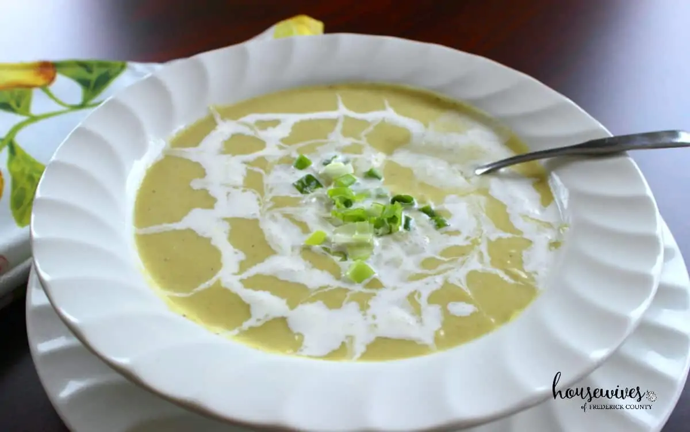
the creamy soup camera range = 346 mm
physical length of the creamy soup = 155 mm
